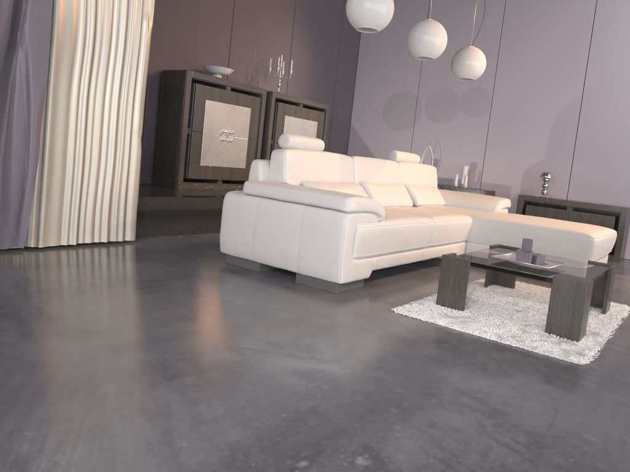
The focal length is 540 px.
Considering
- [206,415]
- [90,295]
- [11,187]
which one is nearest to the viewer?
[206,415]

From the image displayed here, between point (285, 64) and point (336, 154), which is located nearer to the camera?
point (336, 154)

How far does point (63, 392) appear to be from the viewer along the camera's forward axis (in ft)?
4.91

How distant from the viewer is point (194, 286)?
9.08 ft

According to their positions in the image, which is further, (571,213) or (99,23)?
(571,213)

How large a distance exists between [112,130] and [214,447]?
2.67m

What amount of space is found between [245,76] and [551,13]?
3.55 metres

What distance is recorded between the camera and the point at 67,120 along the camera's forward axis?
3275mm

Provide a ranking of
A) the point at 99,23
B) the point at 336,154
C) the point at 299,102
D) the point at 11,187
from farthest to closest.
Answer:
the point at 299,102 > the point at 336,154 > the point at 99,23 > the point at 11,187

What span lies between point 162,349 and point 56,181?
183cm

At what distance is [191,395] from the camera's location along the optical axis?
1.56 metres

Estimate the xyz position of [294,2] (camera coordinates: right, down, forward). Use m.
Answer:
(-0.25, -2.46, 6.49)

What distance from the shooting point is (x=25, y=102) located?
2939 millimetres

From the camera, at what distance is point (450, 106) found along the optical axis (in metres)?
6.93

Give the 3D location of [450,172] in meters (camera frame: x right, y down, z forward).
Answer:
(1.72, -0.47, 6.95)

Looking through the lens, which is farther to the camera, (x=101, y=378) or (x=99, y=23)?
(x=99, y=23)

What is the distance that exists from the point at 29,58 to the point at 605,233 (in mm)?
4049

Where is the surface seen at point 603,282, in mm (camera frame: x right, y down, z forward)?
(1697, 431, 3202)

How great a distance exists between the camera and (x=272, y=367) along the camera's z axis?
6.00 feet

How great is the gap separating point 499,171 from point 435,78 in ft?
4.84

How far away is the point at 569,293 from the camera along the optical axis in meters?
2.50

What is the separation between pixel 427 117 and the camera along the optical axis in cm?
712

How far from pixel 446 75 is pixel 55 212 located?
5.20 m
